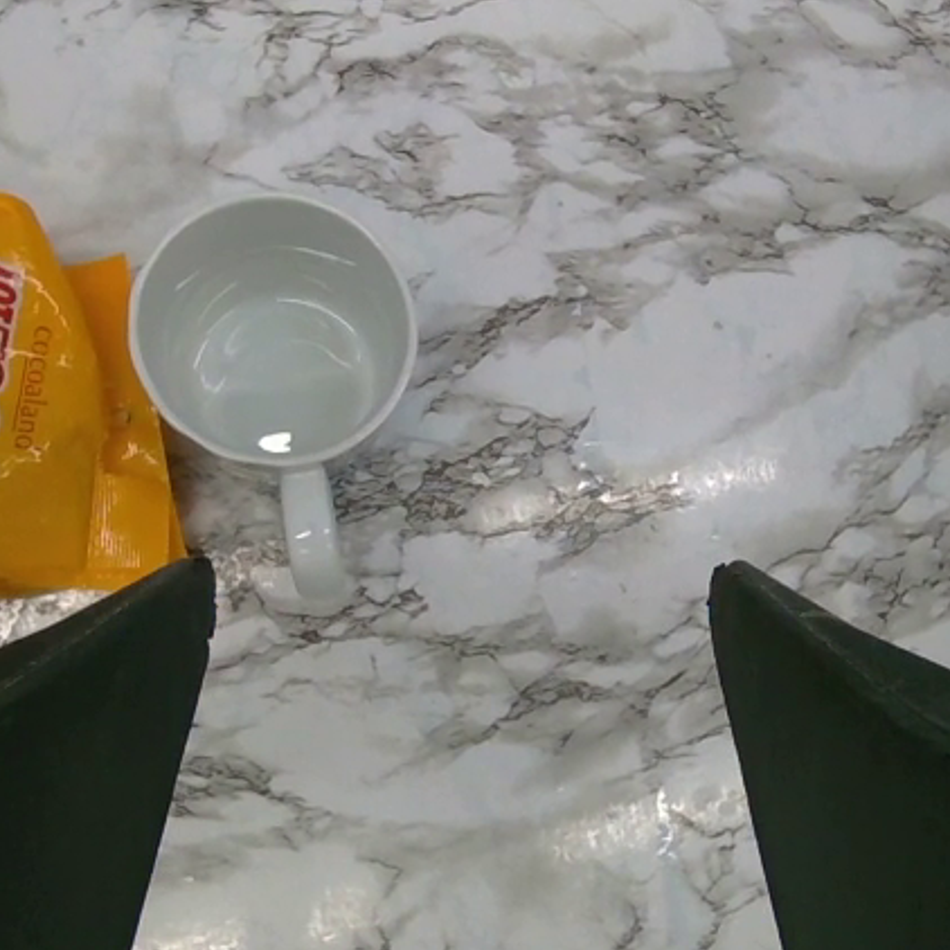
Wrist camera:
- Would a line sliding down from the top of the photo reach the white mug at (273, 318) before the white handle at (323, 584)?
1: yes
2: no
- 1
- If air were blown at the white mug at (273, 318) from the outside inward toward the photo's middle, which way would the white mug at (273, 318) be pushed, right or left?
1: left
2: right
- 2
